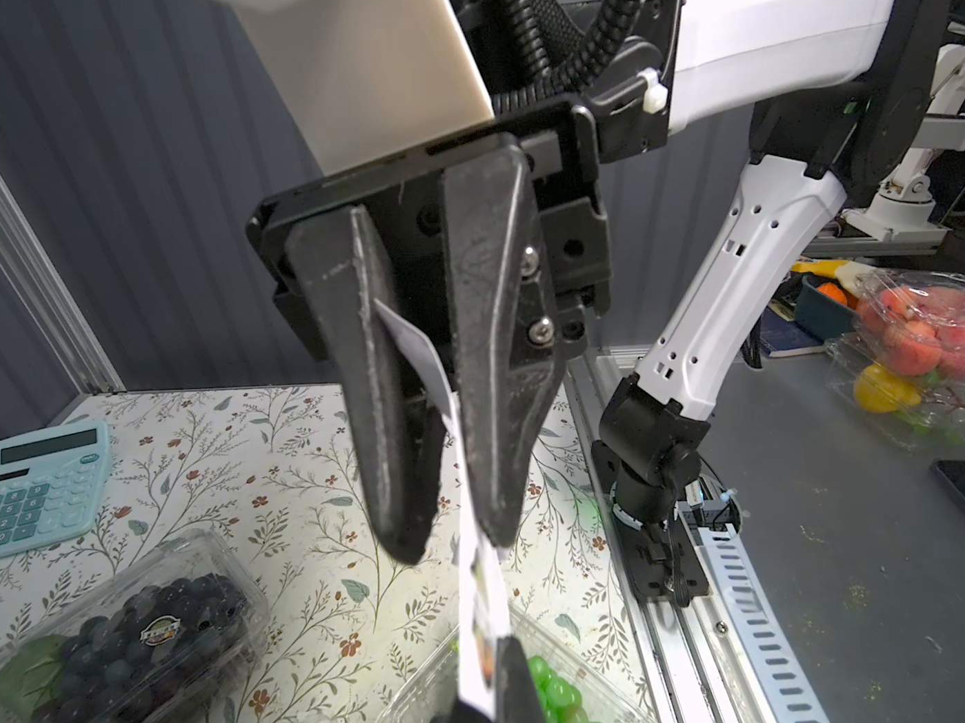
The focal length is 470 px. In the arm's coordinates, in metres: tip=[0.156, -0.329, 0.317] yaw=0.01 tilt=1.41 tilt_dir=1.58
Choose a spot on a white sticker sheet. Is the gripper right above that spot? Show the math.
White sticker sheet: at (486, 630)
Where the gripper would land: below the picture
Gap right in the picture: about 0.000 m
Gap up in the picture: about -0.005 m (measured in the arm's xy plane; from this camera angle, the point appears above the landing spot)
Picture right, in the arm's axes = (cos(yaw), sin(yaw)) = (cos(0.01), sin(0.01)) = (1.000, 0.010)
Picture up, in the arm's axes = (-sin(yaw), cos(yaw)) = (-0.010, 1.000)
Move = gap right * picture right + gap up * picture up = 0.000 * (1.000, 0.010) + (-0.005) * (-0.010, 1.000) = (0.000, -0.005) m
Target = tip + move = (0.156, -0.329) + (0.000, -0.005) = (0.156, -0.334) m
Length of the move = sqrt(0.000^2 + (-0.005)^2) = 0.005 m
Lined up (within 0.02 m)? 0.005 < 0.02, so yes
